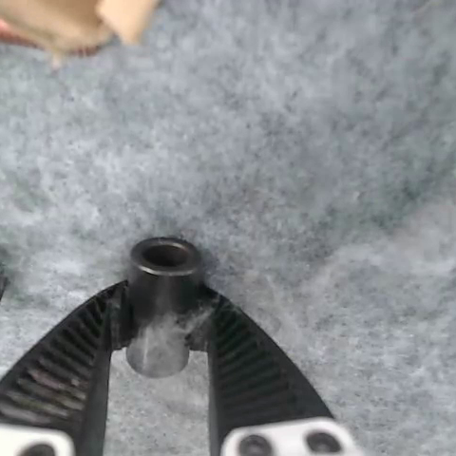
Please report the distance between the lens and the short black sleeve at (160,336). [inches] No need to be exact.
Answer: 4
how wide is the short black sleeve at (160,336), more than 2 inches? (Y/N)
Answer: N.
